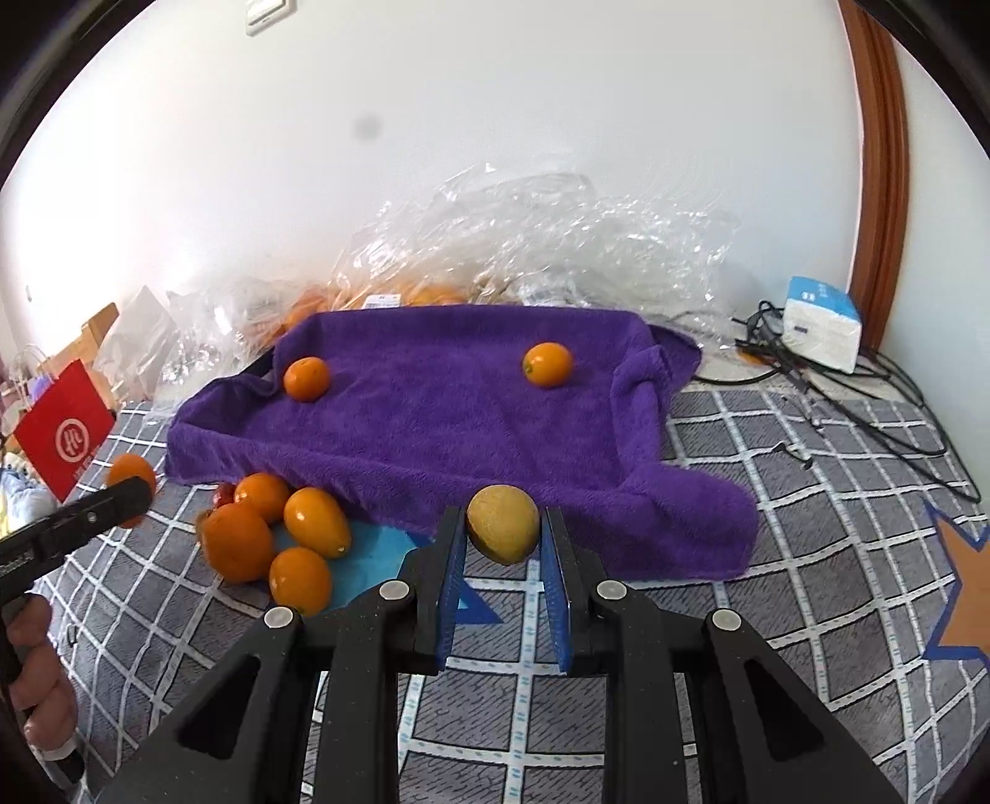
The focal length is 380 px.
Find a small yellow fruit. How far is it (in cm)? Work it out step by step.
Location: (503, 514)
Edges: (503, 485), (503, 564)
Apparent size = 564 - 485 = 79 px
Real size ≈ 2.4 cm
Depth = focal length × real size / apparent size = 380 × 2.4 / 79 = 11.5 cm
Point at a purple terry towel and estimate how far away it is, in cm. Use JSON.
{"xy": [431, 411], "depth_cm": 26.0}
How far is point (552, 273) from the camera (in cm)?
35.0
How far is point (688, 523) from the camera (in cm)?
14.0
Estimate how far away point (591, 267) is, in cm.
35.5
